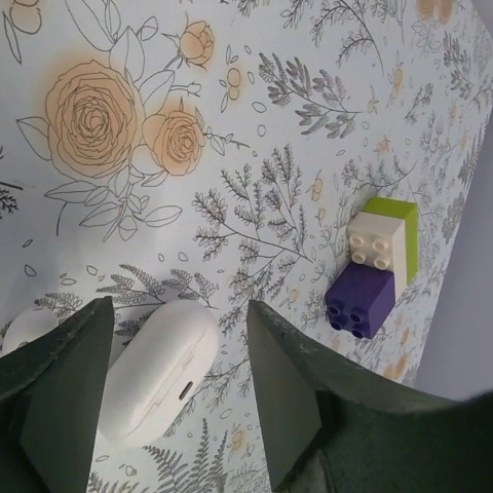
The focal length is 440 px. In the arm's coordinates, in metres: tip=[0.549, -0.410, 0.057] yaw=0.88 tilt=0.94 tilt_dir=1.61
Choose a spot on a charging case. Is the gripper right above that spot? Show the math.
Charging case: at (158, 370)
Where the gripper would land: (110, 278)
Error right in the image ≈ 0.006 m
Error up in the image ≈ -0.035 m
Image right, in the arm's axes = (cos(yaw), sin(yaw)) = (cos(0.88), sin(0.88)) = (0.637, 0.771)
Image up, in the arm's axes = (-sin(yaw), cos(yaw)) = (-0.771, 0.637)
Move = error right × image right + error up × image up = 0.006 × (0.637, 0.771) + (-0.035) × (-0.771, 0.637) = (0.031, -0.018) m
New position = tip + move = (0.549, -0.410) + (0.031, -0.018) = (0.580, -0.428) m
Length of the move = √(0.031² + (-0.018)²) = 0.036 m
Lined up (within 0.02 m)? 0.036 ≥ 0.02, so no
